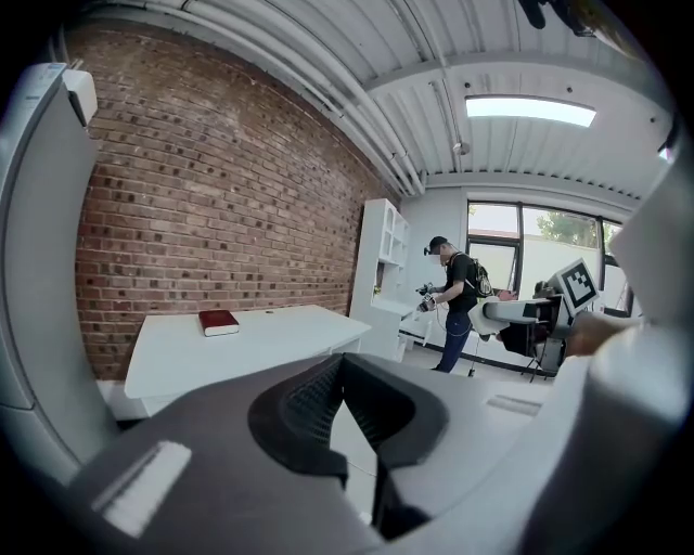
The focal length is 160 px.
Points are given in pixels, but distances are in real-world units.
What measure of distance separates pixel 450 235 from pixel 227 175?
9.592ft

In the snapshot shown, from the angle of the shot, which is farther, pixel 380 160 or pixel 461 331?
pixel 380 160

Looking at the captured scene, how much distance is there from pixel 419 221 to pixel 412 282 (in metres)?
1.082

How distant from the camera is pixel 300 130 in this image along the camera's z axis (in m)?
1.055

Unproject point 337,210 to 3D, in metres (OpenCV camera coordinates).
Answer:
(-0.069, -0.647, 1.549)

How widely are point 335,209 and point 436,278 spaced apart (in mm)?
1955

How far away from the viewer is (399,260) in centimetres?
224.5

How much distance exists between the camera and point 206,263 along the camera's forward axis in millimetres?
758

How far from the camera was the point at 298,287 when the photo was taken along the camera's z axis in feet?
4.318

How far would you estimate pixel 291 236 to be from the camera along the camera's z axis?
118.7cm

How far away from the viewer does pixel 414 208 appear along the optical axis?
2.717 m

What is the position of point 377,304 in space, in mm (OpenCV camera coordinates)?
(370, 313, 1789)

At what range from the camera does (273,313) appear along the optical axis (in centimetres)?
104.8

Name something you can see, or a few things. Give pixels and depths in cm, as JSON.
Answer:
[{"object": "table", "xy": [240, 341], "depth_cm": 61.4}]

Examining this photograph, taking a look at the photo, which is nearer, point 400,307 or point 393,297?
point 400,307

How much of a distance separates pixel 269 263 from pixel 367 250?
1.039 meters

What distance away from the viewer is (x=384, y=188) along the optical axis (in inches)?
89.84

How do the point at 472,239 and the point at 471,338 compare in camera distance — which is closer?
the point at 471,338
